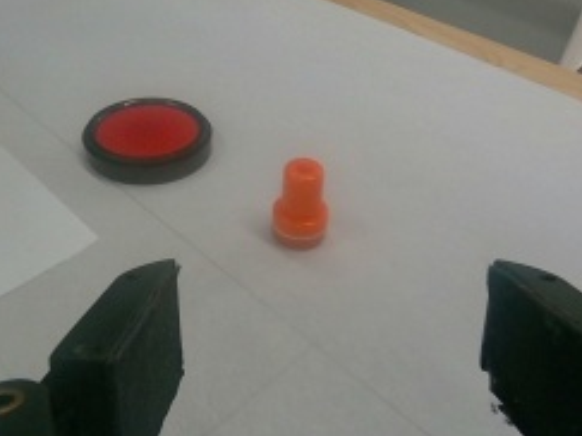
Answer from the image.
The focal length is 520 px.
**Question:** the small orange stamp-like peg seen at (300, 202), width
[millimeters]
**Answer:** Approximately 24 mm

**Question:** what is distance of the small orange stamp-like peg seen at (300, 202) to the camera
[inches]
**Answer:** Approximately 9.0 in

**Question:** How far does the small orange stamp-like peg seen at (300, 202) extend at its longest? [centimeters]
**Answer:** Approximately 4.0 cm

